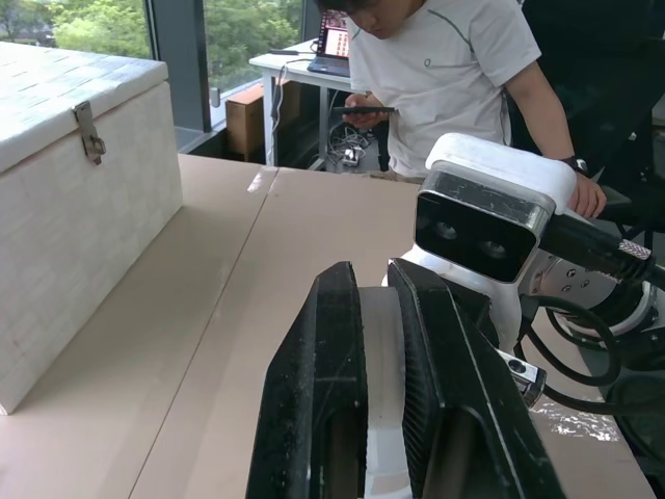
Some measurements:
pixel (109, 64) depth (from camera): 410 mm
the light T-shirt at (435, 73) vs pixel (167, 220) nearer: pixel (167, 220)
pixel (382, 166) distance from lens: 1270 mm
